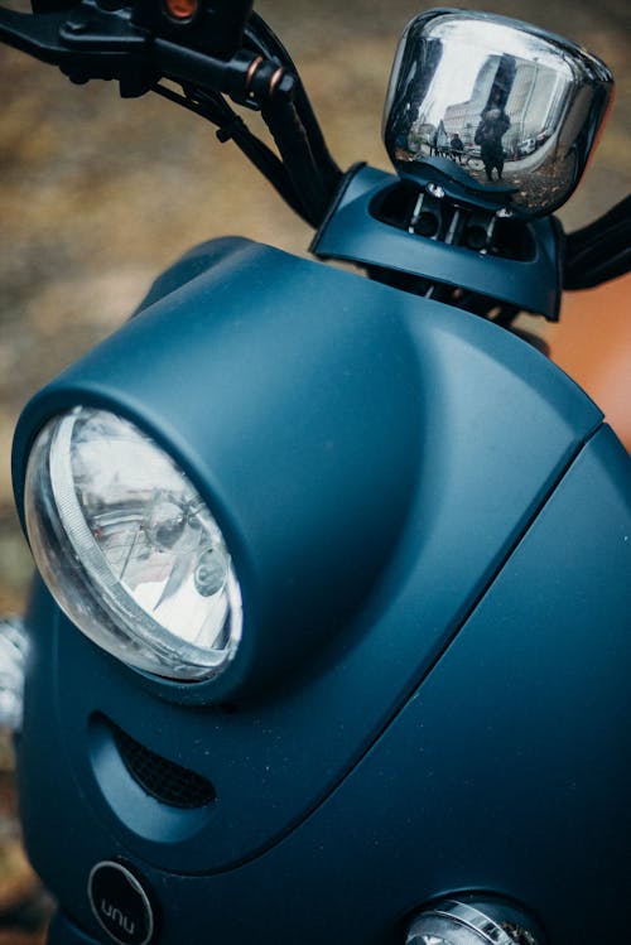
Operator: Before I go further, how long is the headlight lens @ (x=131, y=546)? I need it in centimetres. Answer in JSON.
Robot: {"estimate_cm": 15.5}
Operator: How broad is the chrome accent piece @ (x=495, y=109)? I need it in centimetres. Answer in JSON.
Robot: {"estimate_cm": 11.8}
Operator: Between the headlight lens @ (x=131, y=546) and the black mesh vent @ (x=162, y=775), how far is it? I need it in centimetres. Answer in JSON.
Robot: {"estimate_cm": 13.9}
